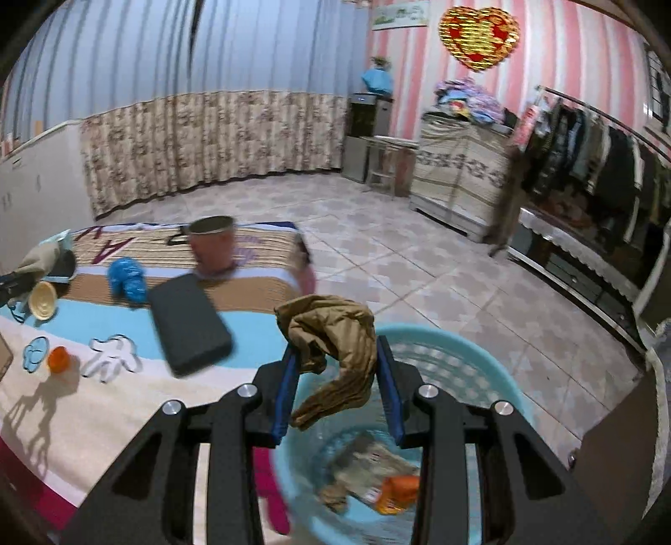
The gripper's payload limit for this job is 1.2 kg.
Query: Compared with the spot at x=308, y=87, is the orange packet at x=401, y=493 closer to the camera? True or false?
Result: True
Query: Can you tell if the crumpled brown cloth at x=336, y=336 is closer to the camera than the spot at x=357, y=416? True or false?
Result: True
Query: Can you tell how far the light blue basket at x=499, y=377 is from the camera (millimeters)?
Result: 230 mm
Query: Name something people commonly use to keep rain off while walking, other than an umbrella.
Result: A raincoat
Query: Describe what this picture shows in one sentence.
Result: A gripper holds a crumpled brown cloth above a light blue basket, beside a covered surface with assorted items in a room with curtains and a rack of clothes.
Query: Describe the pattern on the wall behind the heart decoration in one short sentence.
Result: The wall has pink and white vertical stripes.
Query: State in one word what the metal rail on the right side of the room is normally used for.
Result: Hanging
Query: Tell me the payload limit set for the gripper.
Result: The payload limit is 1.2 kg.
